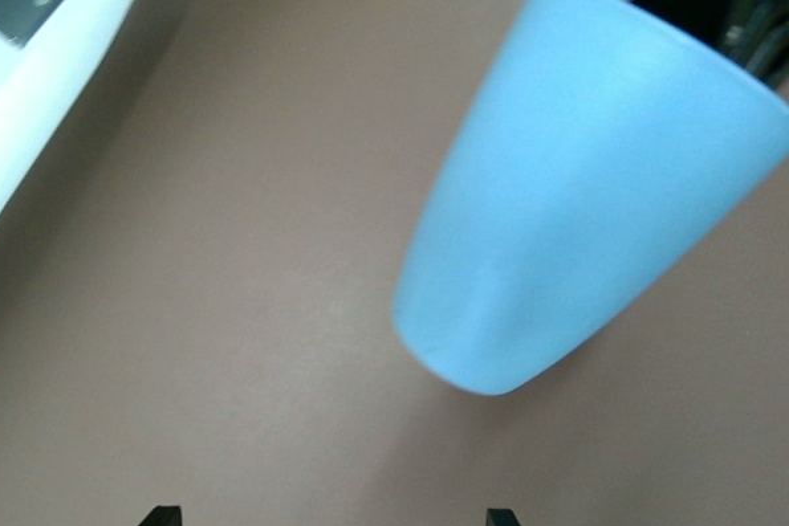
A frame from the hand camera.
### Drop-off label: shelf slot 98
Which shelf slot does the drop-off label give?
The label gives shelf slot 98.

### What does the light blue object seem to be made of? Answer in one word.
Plastic

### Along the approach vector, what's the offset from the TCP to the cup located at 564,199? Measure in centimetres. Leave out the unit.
3.2

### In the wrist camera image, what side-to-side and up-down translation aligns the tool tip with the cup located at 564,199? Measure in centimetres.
right: 8.2 and up: 10.5

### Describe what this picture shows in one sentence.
A light blue cup lies tilted in view over a plain brownish-grey surface, with part of a white object in the top left corner and two dark gripper tips at the bottom edge.

